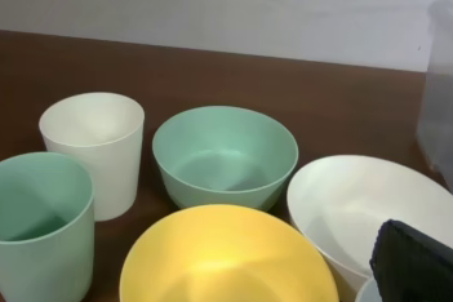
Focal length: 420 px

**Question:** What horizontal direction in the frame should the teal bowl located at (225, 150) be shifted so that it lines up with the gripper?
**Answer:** left

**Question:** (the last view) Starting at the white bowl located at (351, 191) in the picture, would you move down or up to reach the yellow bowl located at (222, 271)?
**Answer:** down

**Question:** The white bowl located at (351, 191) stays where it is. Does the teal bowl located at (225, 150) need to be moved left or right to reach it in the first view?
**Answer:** right

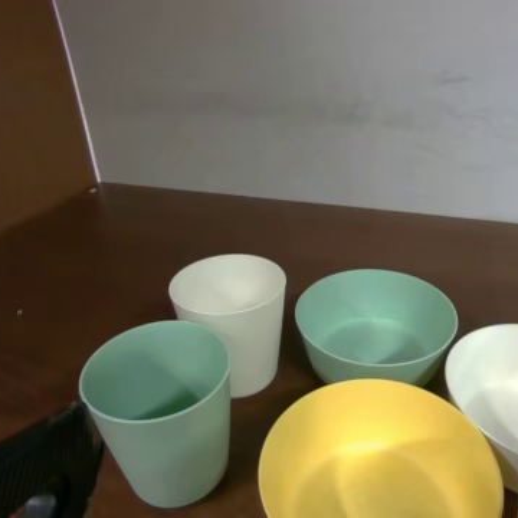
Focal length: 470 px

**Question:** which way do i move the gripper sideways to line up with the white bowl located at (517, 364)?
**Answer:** right

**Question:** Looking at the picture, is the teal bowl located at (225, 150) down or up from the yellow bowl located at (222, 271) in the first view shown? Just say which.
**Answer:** up

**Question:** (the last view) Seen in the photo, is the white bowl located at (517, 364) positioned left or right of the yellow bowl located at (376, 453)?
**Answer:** right

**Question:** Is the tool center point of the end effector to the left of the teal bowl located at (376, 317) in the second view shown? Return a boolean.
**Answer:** true

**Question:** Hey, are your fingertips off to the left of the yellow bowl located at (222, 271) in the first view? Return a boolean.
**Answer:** true

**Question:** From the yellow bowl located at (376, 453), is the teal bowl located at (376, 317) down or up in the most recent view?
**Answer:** up

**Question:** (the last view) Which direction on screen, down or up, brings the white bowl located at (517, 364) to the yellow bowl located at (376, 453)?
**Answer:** down

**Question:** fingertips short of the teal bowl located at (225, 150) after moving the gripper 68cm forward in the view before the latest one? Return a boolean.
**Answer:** false

